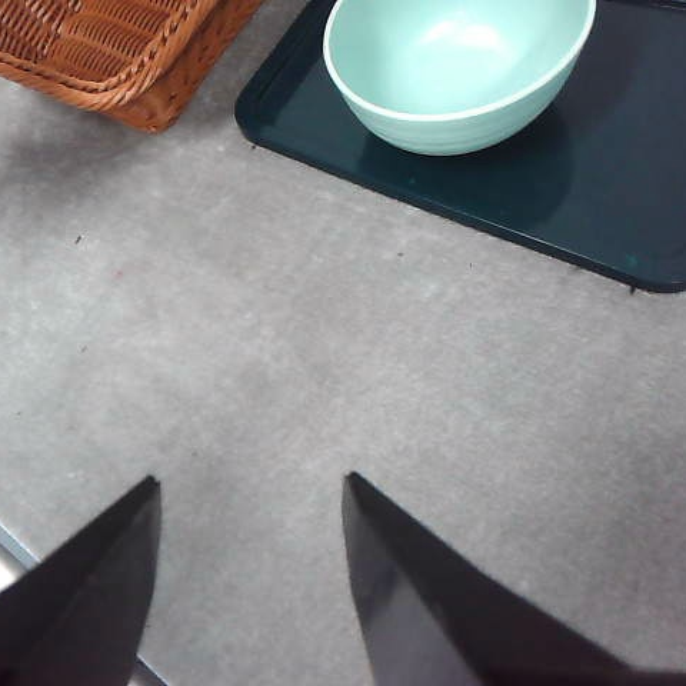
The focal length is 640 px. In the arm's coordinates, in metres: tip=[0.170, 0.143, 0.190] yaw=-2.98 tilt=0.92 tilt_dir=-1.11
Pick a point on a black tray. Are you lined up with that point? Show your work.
Black tray: at (590, 189)
Going straight down, the gripper lands at: (395, 599)
Gap right in the picture ≈ 0.111 m
Gap up in the picture ≈ 0.175 m
Picture right, in the arm's axes = (cos(yaw), sin(yaw)) = (cos(-2.98), sin(-2.98)) = (-0.987, -0.161)
Picture up, in the arm's axes = (-sin(yaw), cos(yaw)) = (0.161, -0.987)
Move = gap right × picture right + gap up × picture up = 0.111 × (-0.987, -0.161) + 0.175 × (0.161, -0.987) = (-0.081, -0.191) m
Goal = tip + move = (0.170, 0.143) + (-0.081, -0.191) = (0.089, -0.048) m
Distance to move = √((-0.081)² + (-0.191)²) = 0.207 m
Lined up (within 0.02 m)? 0.207 ≥ 0.02, so no
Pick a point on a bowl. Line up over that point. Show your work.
Bowl: at (445, 77)
Going straight down, the gripper lands at: (395, 599)
Gap right in the picture ≈ 0.057 m
Gap up in the picture ≈ 0.262 m
Picture right, in the arm's axes = (cos(yaw), sin(yaw)) = (cos(-2.98), sin(-2.98)) = (-0.987, -0.161)
Picture up, in the arm's axes = (-sin(yaw), cos(yaw)) = (0.161, -0.987)
Move = gap right × picture right + gap up × picture up = 0.057 × (-0.987, -0.161) + 0.262 × (0.161, -0.987) = (-0.014, -0.268) m
Goal = tip + move = (0.170, 0.143) + (-0.014, -0.268) = (0.156, -0.125) m
Distance to move = √((-0.014)² + (-0.268)²) = 0.268 m
Already lined up (within 0.02 m)? 0.268 ≥ 0.02, so no
